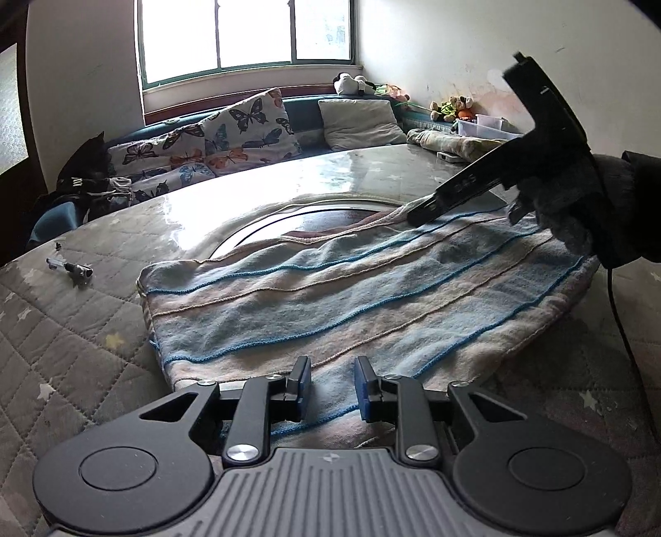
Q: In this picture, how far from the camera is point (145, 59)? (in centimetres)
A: 166.6 centimetres.
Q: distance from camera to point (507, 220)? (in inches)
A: 11.5 inches.
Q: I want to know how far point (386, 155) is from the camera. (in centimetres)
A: 57.8 centimetres.
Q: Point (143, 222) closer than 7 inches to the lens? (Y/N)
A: N.
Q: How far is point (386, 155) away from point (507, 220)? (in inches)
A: 14.0 inches.
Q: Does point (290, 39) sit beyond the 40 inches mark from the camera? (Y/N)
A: Y.
